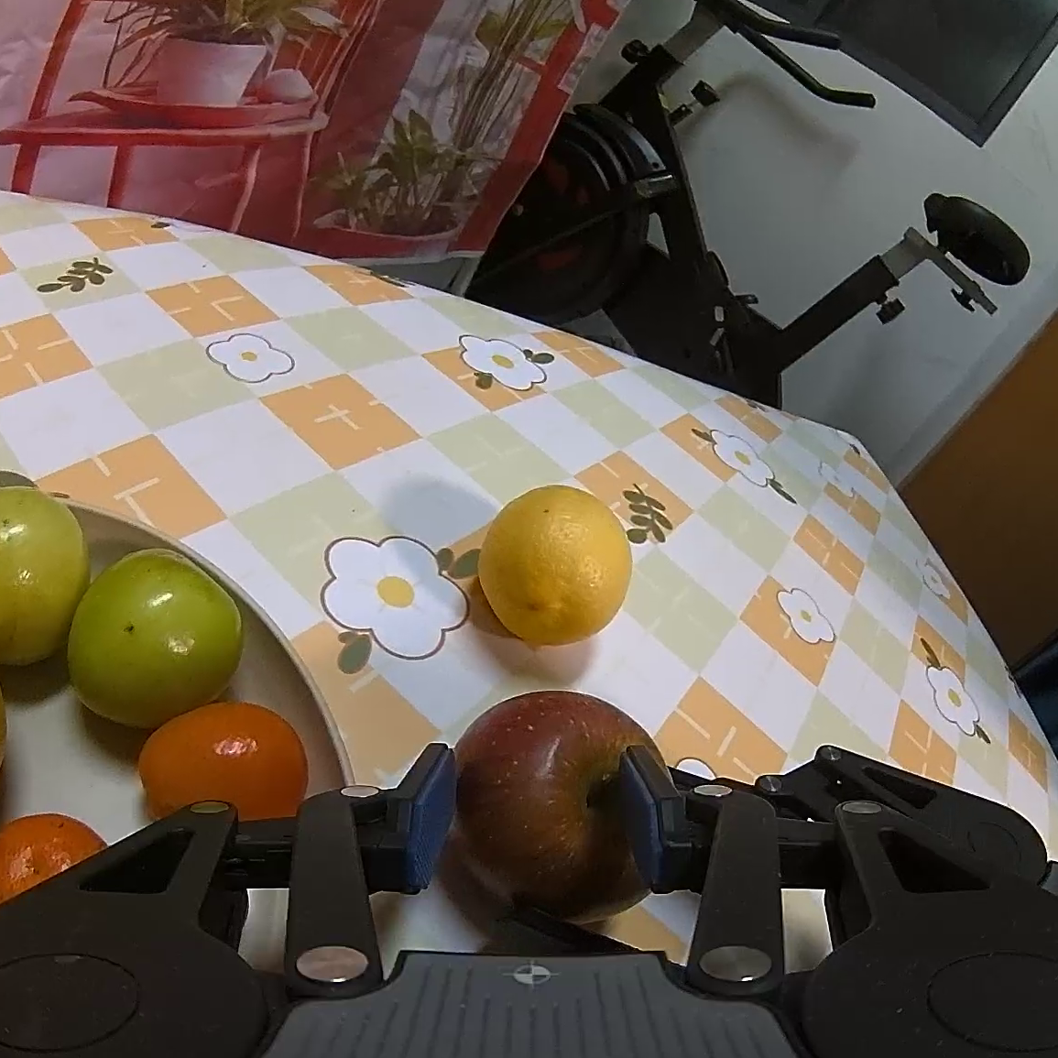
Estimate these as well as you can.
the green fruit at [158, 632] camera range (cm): 14.5
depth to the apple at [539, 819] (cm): 14.4
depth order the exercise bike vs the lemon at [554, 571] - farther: exercise bike
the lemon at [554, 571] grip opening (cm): 5.4
